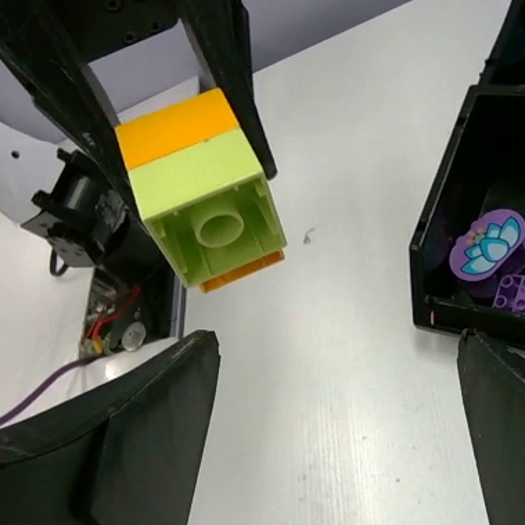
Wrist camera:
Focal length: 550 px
how far is the lime green brick at (204, 198) in front of gripper along the direction its pointing
Tell me briefly. Approximately 0.6 in.
How far must I push the gripper forward so the fingertips line up with the purple lego at (496, 247)? Tell me briefly. That'd be 7.2 in.
Need the left-right offset of the purple lego at (496, 247) wrt the fingertips. Tell me briefly. Close to 4.4 in to the right.
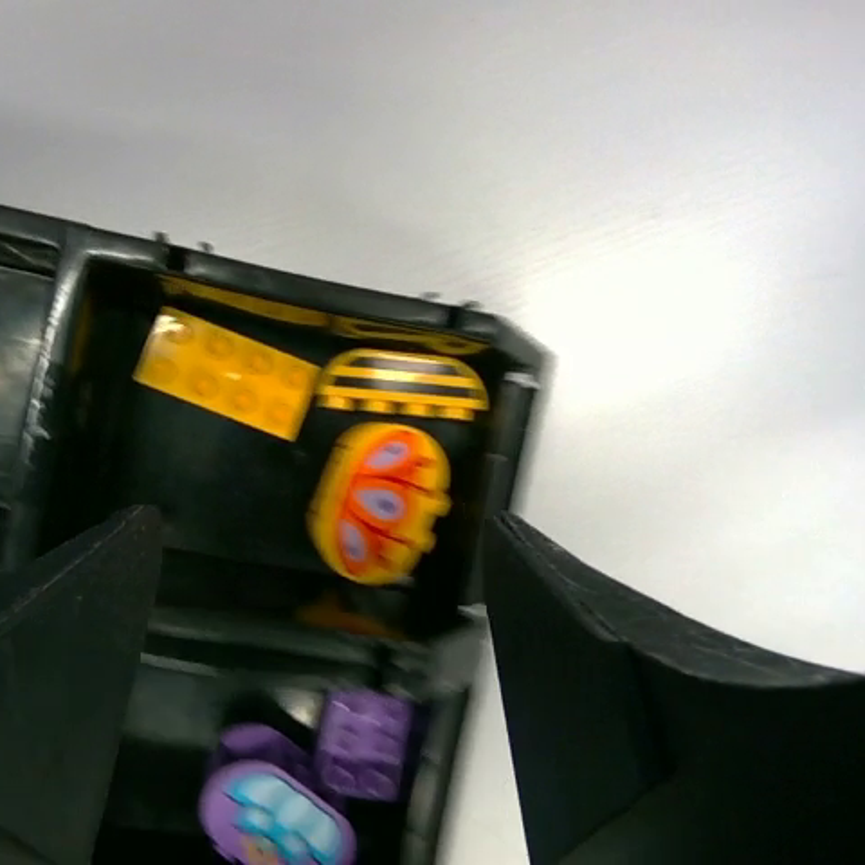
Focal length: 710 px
Need the left-right offset of the purple lego at (359, 761) wrt the fingertips. Tell me briefly. Close to 0.5 in to the right.
